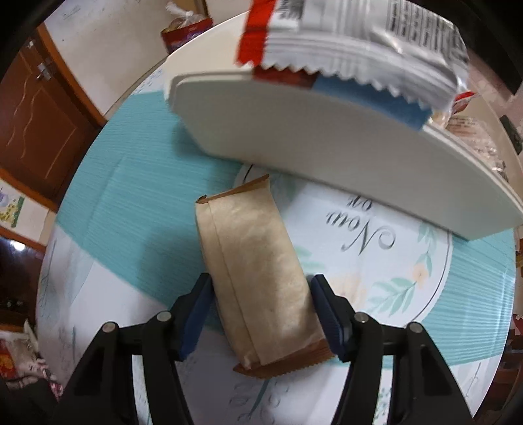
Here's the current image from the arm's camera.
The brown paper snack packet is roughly 5.2 centimetres across.
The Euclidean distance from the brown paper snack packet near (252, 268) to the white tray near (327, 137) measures 8.2 centimetres.
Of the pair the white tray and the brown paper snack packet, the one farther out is the brown paper snack packet.
